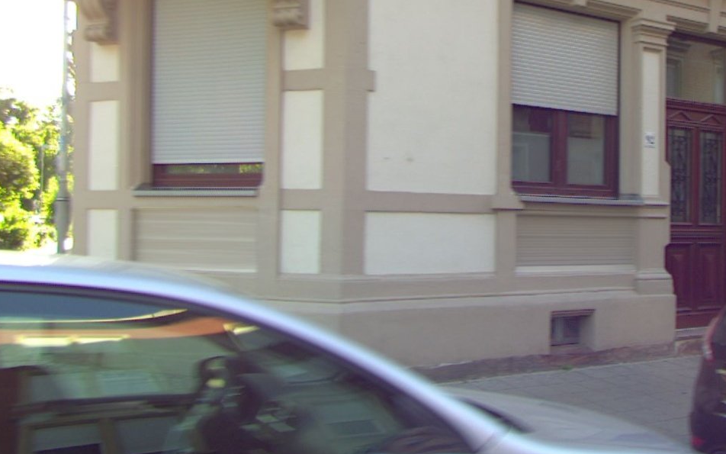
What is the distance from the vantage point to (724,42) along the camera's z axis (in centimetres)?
832

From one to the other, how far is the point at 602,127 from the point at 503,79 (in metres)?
1.51

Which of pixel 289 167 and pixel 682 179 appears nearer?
pixel 289 167

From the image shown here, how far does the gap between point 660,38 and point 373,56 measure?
3379 mm

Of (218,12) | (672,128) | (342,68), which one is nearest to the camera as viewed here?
(342,68)

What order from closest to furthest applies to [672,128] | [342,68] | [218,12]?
1. [342,68]
2. [218,12]
3. [672,128]

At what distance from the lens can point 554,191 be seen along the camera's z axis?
6.93 metres

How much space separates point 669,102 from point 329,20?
4067 mm

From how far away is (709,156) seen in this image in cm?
836

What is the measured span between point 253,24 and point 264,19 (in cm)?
28

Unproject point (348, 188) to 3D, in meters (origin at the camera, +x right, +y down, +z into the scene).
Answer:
(-0.11, -0.30, 6.15)

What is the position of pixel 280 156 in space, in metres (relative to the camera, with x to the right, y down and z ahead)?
(-0.68, -0.56, 6.36)

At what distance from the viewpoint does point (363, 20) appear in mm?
6192

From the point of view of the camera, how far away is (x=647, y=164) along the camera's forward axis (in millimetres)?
7562

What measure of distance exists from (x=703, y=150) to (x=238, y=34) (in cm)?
529

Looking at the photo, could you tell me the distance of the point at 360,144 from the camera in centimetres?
620

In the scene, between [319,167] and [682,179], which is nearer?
[319,167]

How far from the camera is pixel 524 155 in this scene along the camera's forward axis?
72.9ft

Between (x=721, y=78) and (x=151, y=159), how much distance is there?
6295 millimetres

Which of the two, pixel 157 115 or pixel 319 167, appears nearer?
pixel 319 167

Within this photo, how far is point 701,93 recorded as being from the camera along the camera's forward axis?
8.19 m

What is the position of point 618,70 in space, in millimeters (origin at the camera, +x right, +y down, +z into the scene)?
(2645, -1555, 7509)

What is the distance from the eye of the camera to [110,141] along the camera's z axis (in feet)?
23.1
